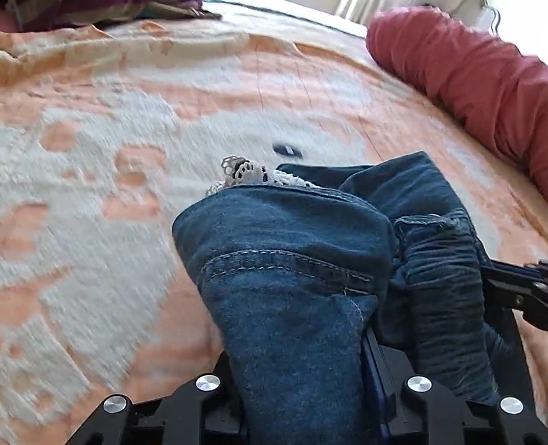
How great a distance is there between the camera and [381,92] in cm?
60.8

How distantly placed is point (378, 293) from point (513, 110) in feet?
2.35

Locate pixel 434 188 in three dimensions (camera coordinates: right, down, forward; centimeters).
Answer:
(10.2, -2.3, 18.3)

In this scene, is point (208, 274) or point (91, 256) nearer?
point (208, 274)

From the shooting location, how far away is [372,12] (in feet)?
7.79

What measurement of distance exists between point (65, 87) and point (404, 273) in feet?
1.44

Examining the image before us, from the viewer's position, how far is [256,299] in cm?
9.2

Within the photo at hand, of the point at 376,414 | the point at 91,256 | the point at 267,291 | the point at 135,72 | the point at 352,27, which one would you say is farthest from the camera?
the point at 352,27

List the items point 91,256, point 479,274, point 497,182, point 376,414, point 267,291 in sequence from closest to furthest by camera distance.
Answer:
point 376,414
point 267,291
point 479,274
point 91,256
point 497,182

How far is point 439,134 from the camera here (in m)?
0.56

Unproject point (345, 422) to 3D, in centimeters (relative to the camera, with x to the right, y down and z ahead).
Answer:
(2.0, 6.0, 7.9)

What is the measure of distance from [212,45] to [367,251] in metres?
0.50

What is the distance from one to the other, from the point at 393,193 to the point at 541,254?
36.2 cm

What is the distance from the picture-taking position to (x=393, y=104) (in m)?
0.58

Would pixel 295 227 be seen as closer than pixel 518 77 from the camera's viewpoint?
Yes

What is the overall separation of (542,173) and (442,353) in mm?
752

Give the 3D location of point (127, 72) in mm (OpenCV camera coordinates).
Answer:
(-214, -215, 379)

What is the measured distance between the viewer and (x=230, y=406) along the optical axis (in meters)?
0.07

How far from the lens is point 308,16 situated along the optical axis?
1.15 m

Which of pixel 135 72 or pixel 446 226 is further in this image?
pixel 135 72

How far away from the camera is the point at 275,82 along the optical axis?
0.47 meters

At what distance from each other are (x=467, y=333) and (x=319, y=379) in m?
0.07

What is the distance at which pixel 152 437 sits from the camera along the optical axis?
0.202ft
